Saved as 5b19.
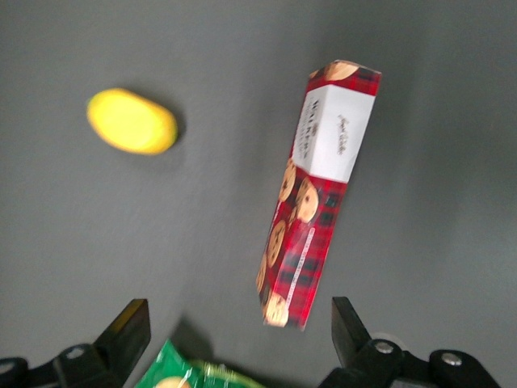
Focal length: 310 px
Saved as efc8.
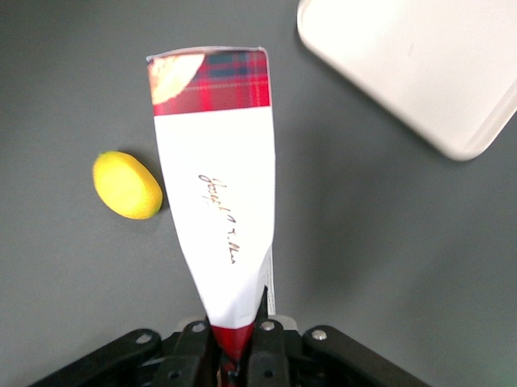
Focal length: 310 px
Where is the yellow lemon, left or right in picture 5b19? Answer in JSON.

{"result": "left"}

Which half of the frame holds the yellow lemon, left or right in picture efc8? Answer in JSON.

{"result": "left"}

